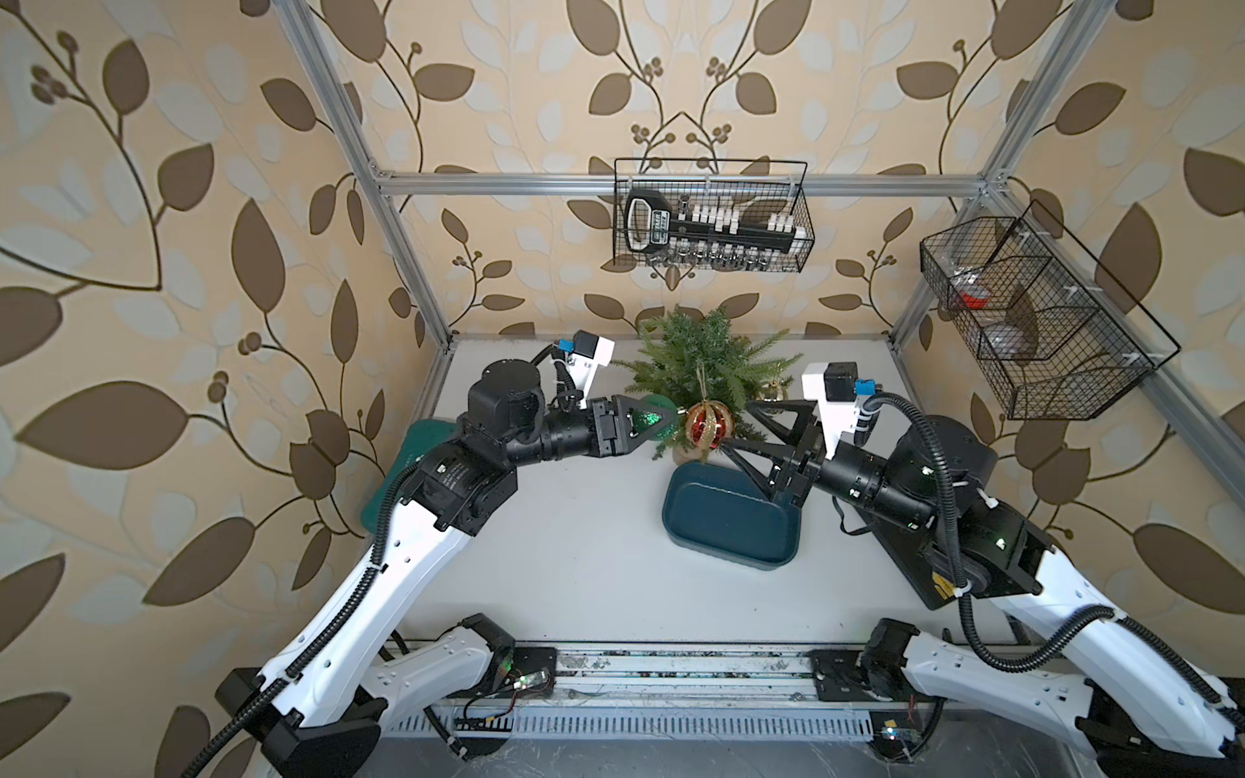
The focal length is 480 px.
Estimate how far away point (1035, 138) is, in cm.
84.3
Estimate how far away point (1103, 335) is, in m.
0.678
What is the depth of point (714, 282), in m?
1.143
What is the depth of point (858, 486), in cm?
47.1
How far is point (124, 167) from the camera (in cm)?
51.1
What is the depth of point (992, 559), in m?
0.409
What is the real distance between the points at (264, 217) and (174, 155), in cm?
13.8
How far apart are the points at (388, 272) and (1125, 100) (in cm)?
133.3
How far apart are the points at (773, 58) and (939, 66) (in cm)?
28.2
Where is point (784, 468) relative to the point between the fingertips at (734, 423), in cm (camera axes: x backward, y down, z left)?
8.2, 3.7, -3.3
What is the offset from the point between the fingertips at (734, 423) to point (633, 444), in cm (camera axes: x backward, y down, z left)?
2.0, 2.1, 11.5
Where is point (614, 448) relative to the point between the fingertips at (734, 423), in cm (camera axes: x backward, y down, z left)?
2.1, 2.5, 13.6
